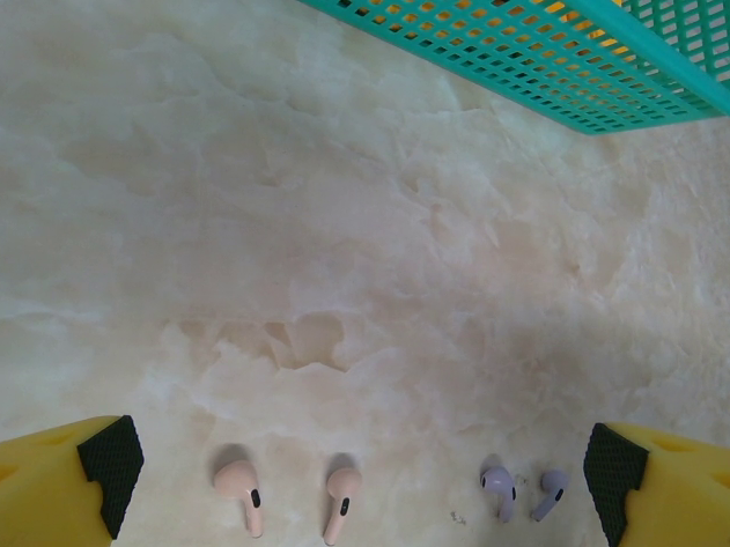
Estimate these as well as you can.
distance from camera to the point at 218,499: 7.1 in.
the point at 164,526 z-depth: 6.7 in.
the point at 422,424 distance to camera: 9.5 in.
